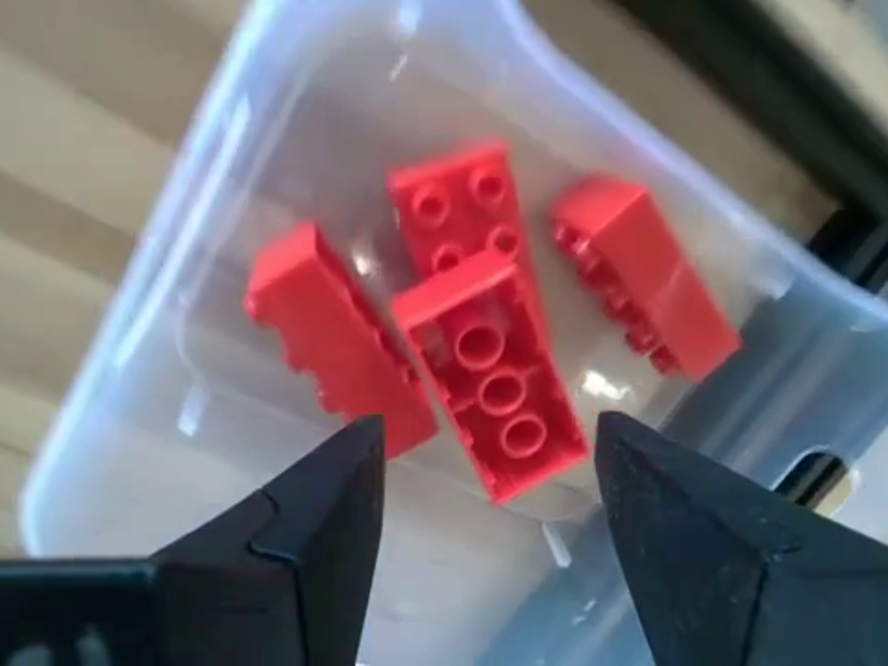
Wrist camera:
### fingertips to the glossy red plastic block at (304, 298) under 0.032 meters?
no

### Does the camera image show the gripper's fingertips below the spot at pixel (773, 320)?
yes

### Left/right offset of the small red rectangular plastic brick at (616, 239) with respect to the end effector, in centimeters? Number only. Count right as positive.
+3.6

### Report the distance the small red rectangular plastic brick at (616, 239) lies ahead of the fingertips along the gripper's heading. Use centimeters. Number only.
6.5

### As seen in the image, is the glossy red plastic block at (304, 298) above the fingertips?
yes

